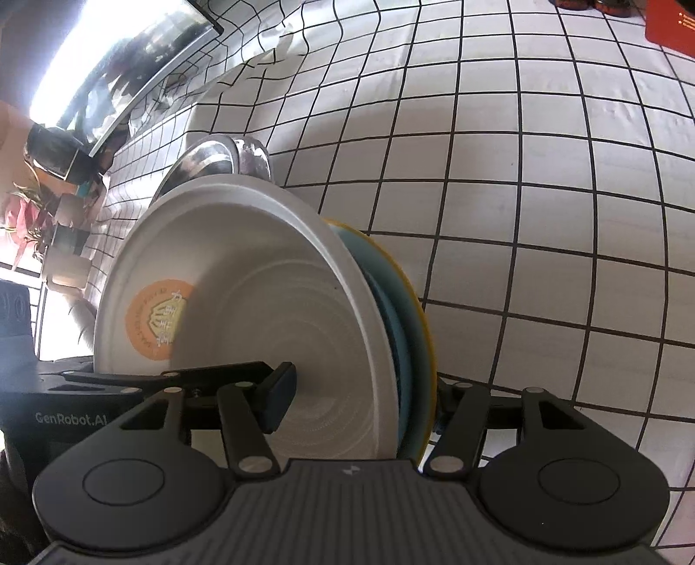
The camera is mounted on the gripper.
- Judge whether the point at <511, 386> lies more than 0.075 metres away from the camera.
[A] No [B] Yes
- B
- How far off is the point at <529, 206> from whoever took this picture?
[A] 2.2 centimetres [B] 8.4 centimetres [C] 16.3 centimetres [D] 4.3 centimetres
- C
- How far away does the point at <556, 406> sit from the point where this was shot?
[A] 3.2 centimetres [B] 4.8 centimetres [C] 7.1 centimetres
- C
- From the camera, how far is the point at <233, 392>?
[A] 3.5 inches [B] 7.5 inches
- A
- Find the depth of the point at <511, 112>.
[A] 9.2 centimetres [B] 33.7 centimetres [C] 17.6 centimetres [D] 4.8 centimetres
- C
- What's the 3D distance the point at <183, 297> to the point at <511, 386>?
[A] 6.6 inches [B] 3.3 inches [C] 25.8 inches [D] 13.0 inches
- A
